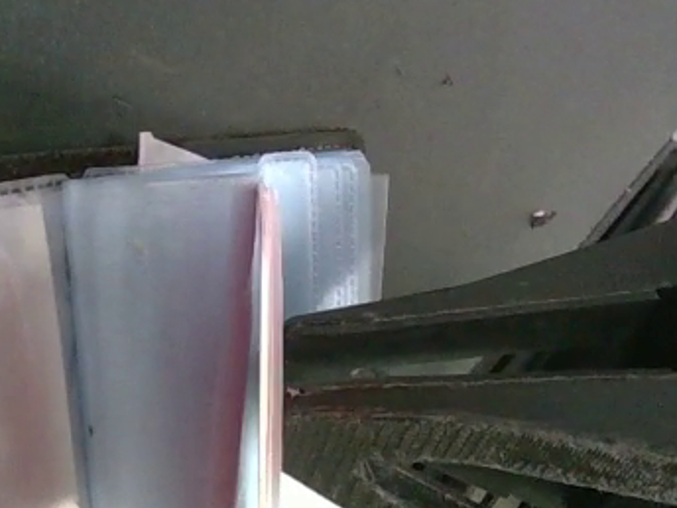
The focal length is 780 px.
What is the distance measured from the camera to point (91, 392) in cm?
10.6

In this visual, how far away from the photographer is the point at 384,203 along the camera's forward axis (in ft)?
0.60

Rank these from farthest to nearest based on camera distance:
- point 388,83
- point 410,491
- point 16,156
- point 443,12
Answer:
point 443,12
point 388,83
point 410,491
point 16,156

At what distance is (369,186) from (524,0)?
0.13m

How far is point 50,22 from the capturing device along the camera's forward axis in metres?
0.10

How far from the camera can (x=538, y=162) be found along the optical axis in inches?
11.31

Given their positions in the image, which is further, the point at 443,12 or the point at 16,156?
the point at 443,12

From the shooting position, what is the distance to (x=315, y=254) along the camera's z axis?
14.5cm

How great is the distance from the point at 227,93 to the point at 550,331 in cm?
6.8

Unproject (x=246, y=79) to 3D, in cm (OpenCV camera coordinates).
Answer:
(-1.7, -3.1, 14.0)

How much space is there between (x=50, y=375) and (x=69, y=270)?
14mm

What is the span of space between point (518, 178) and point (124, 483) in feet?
0.64

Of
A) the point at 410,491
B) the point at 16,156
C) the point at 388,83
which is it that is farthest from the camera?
the point at 388,83

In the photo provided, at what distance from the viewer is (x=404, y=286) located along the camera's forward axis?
20.3 centimetres

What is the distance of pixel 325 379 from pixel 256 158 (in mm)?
40

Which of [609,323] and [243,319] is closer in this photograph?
[243,319]

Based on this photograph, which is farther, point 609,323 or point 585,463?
point 609,323

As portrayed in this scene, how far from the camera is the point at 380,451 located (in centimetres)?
11.9

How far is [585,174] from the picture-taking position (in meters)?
0.34

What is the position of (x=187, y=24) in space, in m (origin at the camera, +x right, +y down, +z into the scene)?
(-0.024, -0.037, 0.126)

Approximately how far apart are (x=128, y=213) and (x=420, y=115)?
113 mm

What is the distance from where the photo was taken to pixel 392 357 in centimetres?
13.5

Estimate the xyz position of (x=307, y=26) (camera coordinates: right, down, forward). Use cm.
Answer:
(-0.6, -4.4, 15.5)
